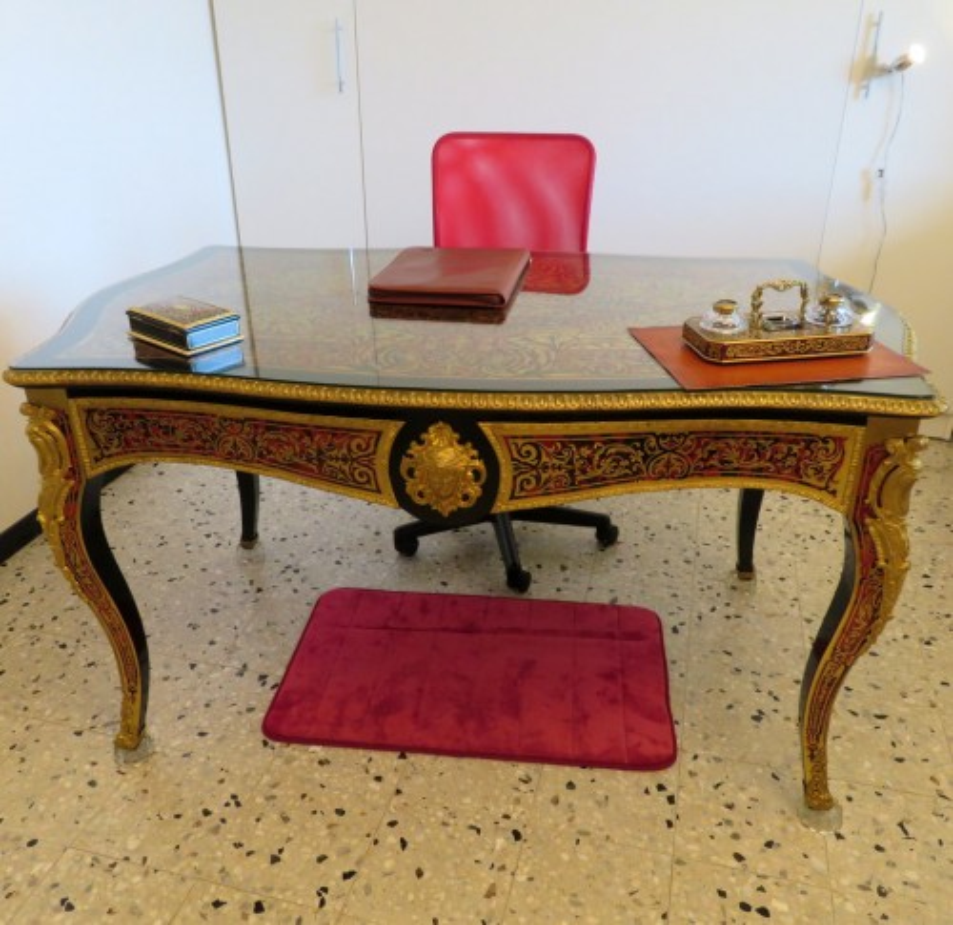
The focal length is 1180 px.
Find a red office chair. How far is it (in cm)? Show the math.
Location: (513, 216)
Endpoints: (513, 136), (517, 590)
Size in the image = sqrt((517 - 513)**2 + (590 - 136)**2) = 454 px
Real size ~ 111.2 cm
Depth = focal length * real size / size in the image = 1180 * 111.2 / 454 = 289.0 cm
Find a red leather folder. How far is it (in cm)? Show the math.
Location: (450, 277)
Endpoints: (368, 285), (525, 271)
Size in the image = sqrt((525 - 368)**2 + (285 - 271)**2) = 158 px
Real size ~ 30.5 cm
Depth = focal length * real size / size in the image = 1180 * 30.5 / 158 = 227.8 cm
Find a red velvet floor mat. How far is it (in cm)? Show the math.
Location: (481, 679)
Endpoints: (286, 672), (668, 691)
Size in the image = sqrt((668 - 286)**2 + (691 - 672)**2) = 382 px
Real size ~ 81.1 cm
Depth = focal length * real size / size in the image = 1180 * 81.1 / 382 = 250.5 cm
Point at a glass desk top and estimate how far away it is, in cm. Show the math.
Location: (439, 353)
Endpoints: (12, 369), (896, 323)
Size in the image = sqrt((896 - 12)**2 + (369 - 323)**2) = 885 px
Real size ~ 162.7 cm
Depth = focal length * real size / size in the image = 1180 * 162.7 / 885 = 216.9 cm
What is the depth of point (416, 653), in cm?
259.6
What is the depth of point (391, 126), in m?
3.76
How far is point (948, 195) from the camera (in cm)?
340.4
